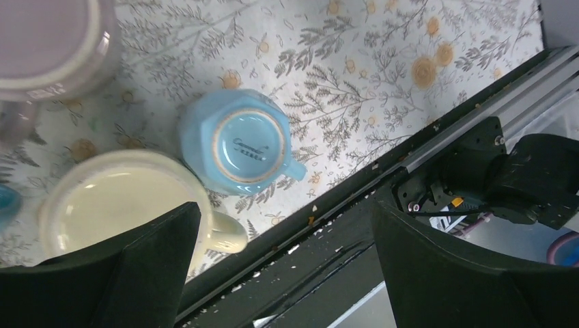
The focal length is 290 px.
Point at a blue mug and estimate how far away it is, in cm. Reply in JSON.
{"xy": [234, 124], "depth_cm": 17.7}
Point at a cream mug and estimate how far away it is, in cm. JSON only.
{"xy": [127, 186], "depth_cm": 18.3}
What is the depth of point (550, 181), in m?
0.27
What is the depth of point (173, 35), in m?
0.26
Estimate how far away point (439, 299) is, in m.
0.08
